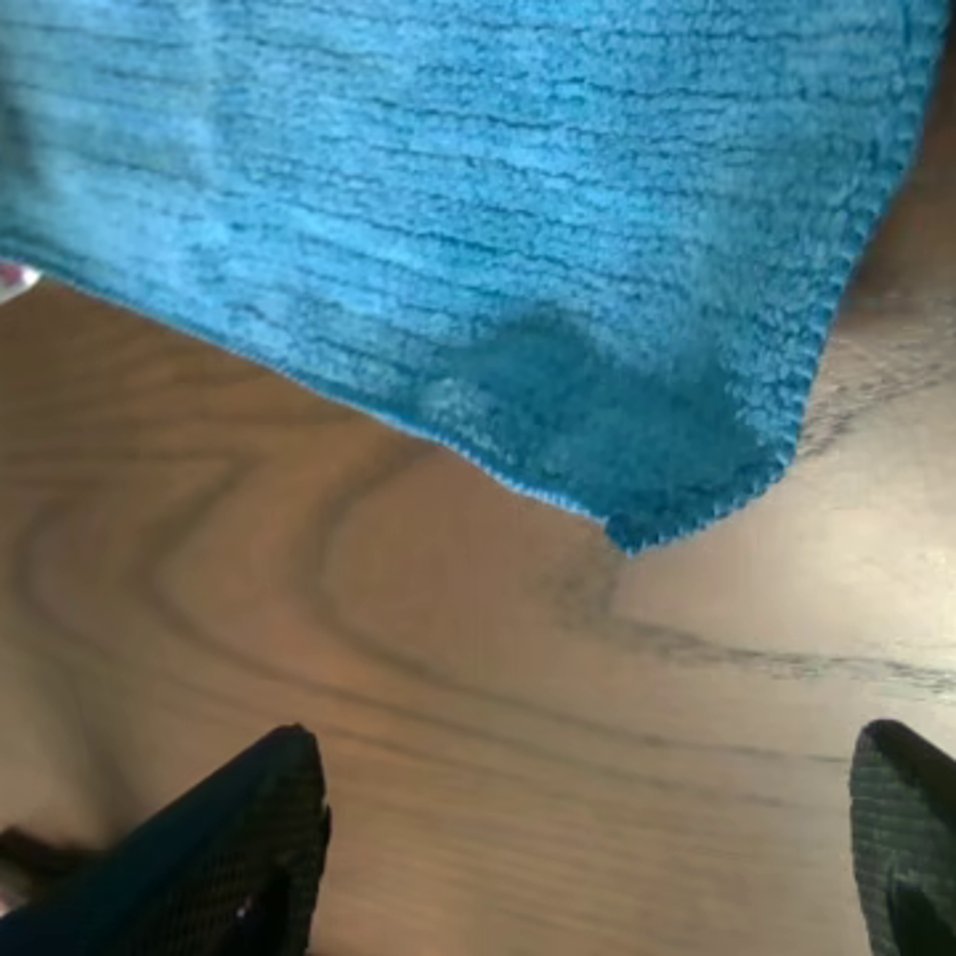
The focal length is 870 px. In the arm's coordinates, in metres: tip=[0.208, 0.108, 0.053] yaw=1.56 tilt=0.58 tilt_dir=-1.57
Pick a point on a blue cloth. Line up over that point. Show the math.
Blue cloth: at (511, 211)
Where the gripper would land: (799, 537)
Offset right in the picture ≈ -0.057 m
Offset up in the picture ≈ 0.049 m
Picture right, in the arm's axes = (cos(yaw), sin(yaw)) = (cos(1.56), sin(1.56)) = (0.011, 1.000)
Picture up, in the arm's axes = (-sin(yaw), cos(yaw)) = (-1.000, 0.011)
Move = offset right · picture right + offset up · picture up = -0.057 · (0.011, 1.000) + 0.049 · (-1.000, 0.011) = (-0.050, -0.056) m
Goal = tip + move = (0.208, 0.108) + (-0.050, -0.056) = (0.158, 0.052) m
Distance to move = √((-0.050)² + (-0.056)²) = 0.075 m
Lined up before the move (within 0.02 m)? 0.075 ≥ 0.02, so no
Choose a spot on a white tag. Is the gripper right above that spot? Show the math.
White tag: at (3, 277)
Where the gripper would land: (799, 537)
Offset right in the picture ≈ -0.255 m
Offset up in the picture ≈ 0.015 m
Picture right, in the arm's axes = (cos(yaw), sin(yaw)) = (cos(1.56), sin(1.56)) = (0.011, 1.000)
Picture up, in the arm's axes = (-sin(yaw), cos(yaw)) = (-1.000, 0.011)
Move = offset right · picture right + offset up · picture up = -0.255 · (0.011, 1.000) + 0.015 · (-1.000, 0.011) = (-0.018, -0.255) m
Goal = tip + move = (0.208, 0.108) + (-0.018, -0.255) = (0.190, -0.147) m
Distance to move = √((-0.018)² + (-0.255)²) = 0.256 m
Lined up (within 0.02 m)? 0.256 ≥ 0.02, so no
